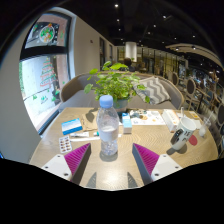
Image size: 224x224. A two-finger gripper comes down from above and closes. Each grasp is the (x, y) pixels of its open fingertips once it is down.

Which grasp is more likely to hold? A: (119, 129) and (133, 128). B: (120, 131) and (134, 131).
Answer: A

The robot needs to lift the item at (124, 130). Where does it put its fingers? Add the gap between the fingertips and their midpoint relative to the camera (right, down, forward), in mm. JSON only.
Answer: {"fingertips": [[119, 125], [132, 125]], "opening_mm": 67, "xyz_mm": [67, 69, 425]}

